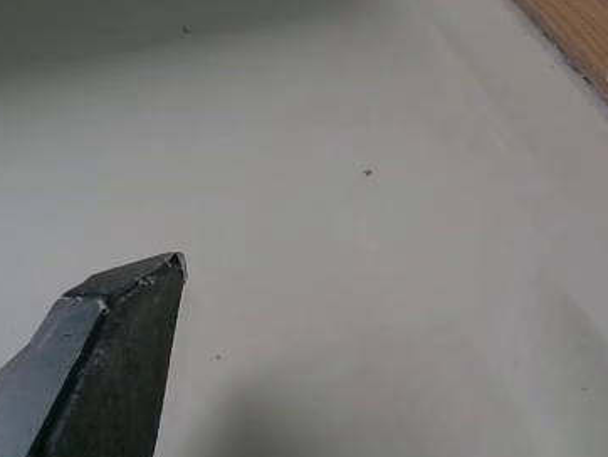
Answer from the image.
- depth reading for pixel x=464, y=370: 0.118 metres
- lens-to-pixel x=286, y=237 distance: 0.140 metres
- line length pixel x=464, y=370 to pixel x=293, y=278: 0.038 metres
